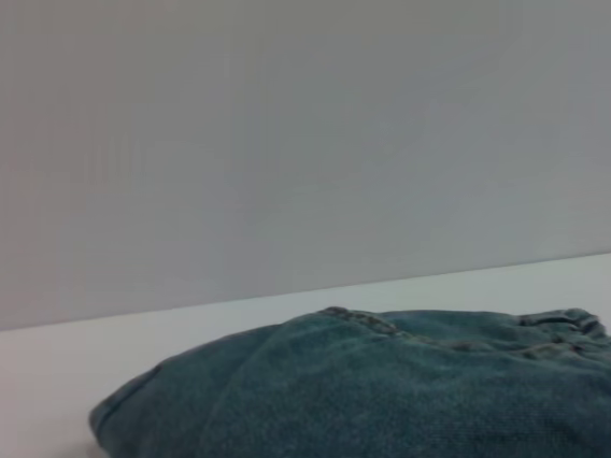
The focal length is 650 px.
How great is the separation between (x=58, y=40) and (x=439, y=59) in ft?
0.825

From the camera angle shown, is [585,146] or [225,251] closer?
[225,251]

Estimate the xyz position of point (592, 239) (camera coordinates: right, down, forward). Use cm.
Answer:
(26.7, 1.0, 62.7)

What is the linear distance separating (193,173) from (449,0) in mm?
207

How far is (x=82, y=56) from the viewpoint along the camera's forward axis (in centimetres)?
34.3

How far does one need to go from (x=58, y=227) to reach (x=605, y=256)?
1.667 feet

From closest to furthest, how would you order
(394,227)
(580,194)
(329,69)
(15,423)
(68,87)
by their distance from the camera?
(15,423) → (68,87) → (329,69) → (394,227) → (580,194)

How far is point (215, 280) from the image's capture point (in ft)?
1.420

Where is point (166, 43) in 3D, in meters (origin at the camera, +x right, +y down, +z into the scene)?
(-0.077, -0.103, 0.362)

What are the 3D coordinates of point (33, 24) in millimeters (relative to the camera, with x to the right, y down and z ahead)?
(-136, -102, 326)

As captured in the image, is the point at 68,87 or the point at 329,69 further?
the point at 329,69

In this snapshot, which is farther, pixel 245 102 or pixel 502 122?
pixel 502 122

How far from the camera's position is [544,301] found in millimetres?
506

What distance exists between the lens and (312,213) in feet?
1.489

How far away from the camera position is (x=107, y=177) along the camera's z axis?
1.224ft

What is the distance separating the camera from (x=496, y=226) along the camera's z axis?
552mm

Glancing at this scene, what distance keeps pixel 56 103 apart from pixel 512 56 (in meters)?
0.323

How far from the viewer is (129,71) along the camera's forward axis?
0.358 metres

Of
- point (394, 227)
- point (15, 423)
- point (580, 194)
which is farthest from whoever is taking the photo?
point (580, 194)

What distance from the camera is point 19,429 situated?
286 millimetres

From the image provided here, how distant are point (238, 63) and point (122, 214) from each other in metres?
0.113

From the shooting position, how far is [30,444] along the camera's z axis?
276mm

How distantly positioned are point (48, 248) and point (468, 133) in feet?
1.008
